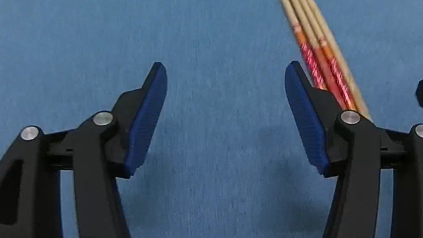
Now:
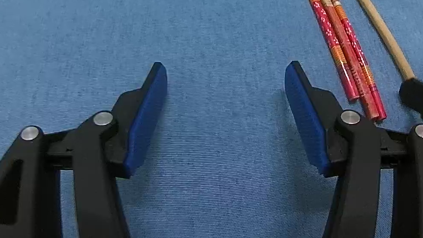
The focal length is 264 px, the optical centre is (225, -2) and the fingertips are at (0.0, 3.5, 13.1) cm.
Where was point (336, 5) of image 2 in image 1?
[322, 45]
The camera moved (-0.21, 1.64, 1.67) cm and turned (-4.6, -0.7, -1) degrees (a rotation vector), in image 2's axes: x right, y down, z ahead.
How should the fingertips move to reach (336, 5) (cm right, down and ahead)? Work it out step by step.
In image 1: (322, 45)
Lens distortion: too large to triangulate
Depth by eye ≈ 17.0 cm
Right of the camera ≈ 7.6 cm
Down from the camera ≈ 0.5 cm
Offset = (right, down, depth) − fingertips = (7.6, 0.5, 17.0) − (0.0, 3.5, 13.1) = (7.6, -3.0, 3.9) cm
Between the fingers? no
